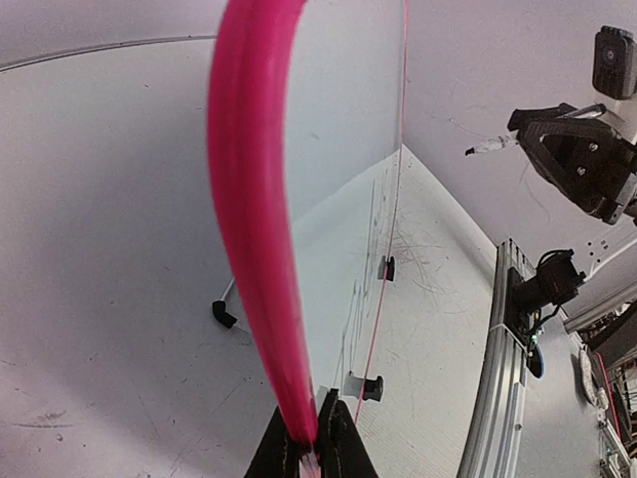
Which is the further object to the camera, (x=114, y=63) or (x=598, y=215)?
(x=114, y=63)

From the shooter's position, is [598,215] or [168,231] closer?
[598,215]

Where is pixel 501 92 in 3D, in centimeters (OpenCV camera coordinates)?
(38.1, -30.3, 61.6)

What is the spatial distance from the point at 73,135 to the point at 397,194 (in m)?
0.486

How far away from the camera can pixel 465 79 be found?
2.101ft

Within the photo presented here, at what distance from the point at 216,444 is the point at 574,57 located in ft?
2.726

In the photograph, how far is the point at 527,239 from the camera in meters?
0.722

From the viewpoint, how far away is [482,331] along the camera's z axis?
1.645 feet

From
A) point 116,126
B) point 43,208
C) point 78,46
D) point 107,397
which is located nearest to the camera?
point 107,397

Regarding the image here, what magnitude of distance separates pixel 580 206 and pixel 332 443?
0.255m

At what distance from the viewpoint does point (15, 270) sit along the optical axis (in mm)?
195

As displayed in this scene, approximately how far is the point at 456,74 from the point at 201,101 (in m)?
0.524

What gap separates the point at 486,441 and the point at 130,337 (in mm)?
416

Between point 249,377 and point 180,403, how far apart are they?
0.063 meters

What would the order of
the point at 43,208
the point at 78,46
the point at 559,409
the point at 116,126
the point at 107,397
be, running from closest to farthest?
the point at 107,397
the point at 43,208
the point at 116,126
the point at 78,46
the point at 559,409

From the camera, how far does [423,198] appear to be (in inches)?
24.94

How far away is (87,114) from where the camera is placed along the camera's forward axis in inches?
12.13

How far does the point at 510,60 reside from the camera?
1.890 feet

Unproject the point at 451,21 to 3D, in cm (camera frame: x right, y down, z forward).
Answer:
(27.9, -45.1, 59.3)

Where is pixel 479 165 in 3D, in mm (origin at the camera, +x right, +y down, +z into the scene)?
(357, -162, 708)

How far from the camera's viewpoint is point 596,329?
36.37 inches

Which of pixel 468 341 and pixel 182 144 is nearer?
pixel 182 144

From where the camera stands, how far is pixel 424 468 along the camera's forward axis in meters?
0.300
